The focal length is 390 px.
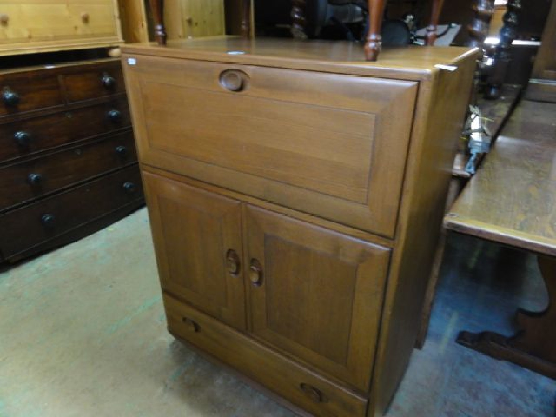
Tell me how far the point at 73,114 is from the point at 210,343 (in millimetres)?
1322

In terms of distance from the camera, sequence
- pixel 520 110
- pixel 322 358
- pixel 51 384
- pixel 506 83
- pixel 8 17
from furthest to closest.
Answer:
pixel 506 83 → pixel 520 110 → pixel 8 17 → pixel 51 384 → pixel 322 358

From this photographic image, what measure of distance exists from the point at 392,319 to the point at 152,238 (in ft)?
2.56

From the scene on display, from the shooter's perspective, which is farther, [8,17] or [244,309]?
[8,17]

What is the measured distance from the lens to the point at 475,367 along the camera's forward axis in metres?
1.37

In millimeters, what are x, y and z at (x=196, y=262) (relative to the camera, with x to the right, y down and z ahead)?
(-239, 159, 1142)

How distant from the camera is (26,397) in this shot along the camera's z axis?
49.4 inches

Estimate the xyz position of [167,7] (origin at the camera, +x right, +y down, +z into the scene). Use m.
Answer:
(-0.59, -1.07, 2.07)

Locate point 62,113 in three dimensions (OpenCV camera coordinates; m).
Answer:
(-1.01, -0.45, 1.83)

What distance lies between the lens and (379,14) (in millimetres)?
673

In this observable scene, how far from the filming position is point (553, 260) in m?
1.19

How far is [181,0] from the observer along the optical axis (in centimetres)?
202

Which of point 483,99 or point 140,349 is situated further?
point 483,99

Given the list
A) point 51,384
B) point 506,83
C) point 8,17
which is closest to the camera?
point 51,384

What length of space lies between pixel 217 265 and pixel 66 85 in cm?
130

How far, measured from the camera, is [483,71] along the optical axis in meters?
2.10

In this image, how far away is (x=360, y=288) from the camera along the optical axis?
0.84 metres

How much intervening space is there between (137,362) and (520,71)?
108 inches

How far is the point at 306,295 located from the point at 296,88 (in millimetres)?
486

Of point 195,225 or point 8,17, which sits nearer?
point 195,225

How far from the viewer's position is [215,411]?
1206 mm

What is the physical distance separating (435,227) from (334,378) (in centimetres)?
48

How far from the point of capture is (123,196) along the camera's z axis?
7.41ft
